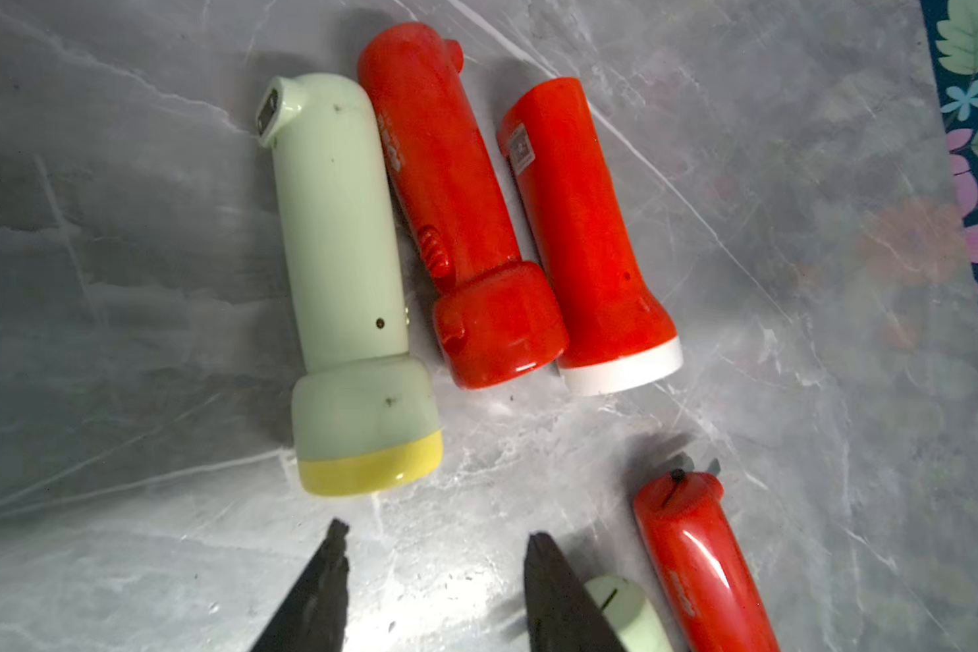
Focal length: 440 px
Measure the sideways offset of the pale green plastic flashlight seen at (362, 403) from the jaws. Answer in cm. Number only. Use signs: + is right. -2
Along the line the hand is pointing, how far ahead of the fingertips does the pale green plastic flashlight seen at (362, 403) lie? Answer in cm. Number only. 4
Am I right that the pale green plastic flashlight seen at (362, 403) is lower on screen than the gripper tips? no
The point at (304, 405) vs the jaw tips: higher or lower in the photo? higher
